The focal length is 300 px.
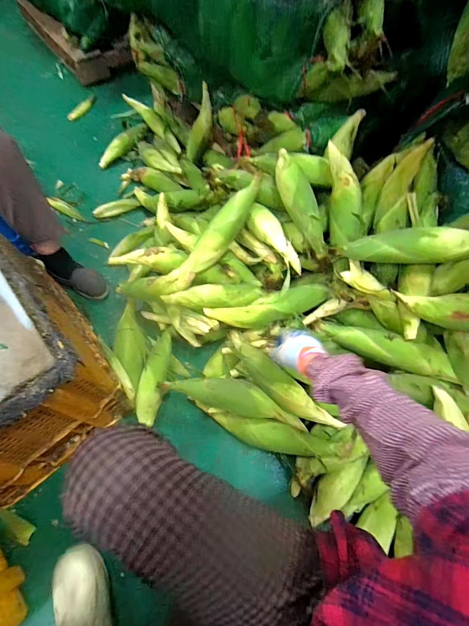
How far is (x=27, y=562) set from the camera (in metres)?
0.703

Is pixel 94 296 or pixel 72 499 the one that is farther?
pixel 94 296

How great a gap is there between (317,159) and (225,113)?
16.57 inches

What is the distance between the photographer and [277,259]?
79.5 cm

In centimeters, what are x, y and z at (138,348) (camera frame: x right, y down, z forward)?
(-27.4, 10.1, 85.4)

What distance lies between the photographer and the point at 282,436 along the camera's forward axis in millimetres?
694

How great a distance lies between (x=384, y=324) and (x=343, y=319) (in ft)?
0.326

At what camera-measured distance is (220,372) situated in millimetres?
811

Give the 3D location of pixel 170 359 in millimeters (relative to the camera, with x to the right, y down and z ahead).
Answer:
(-186, 134, 868)

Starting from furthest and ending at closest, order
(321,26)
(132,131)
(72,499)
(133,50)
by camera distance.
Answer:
(132,131)
(133,50)
(321,26)
(72,499)

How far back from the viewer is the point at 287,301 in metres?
0.787

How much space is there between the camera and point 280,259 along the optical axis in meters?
0.788

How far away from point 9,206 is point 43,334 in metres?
0.428

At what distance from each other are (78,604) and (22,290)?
0.637 m

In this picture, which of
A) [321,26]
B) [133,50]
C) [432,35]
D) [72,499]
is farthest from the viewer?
[133,50]

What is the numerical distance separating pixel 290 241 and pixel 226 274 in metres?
0.189

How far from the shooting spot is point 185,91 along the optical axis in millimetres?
1180

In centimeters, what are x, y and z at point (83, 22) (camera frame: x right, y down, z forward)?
(-81.4, -156.4, 160.7)

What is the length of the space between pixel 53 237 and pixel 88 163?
71.9 centimetres

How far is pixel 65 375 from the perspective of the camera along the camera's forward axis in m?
0.562

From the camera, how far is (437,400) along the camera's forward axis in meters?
0.609

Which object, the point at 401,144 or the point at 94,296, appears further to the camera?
the point at 94,296

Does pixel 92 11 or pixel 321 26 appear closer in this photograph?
pixel 321 26
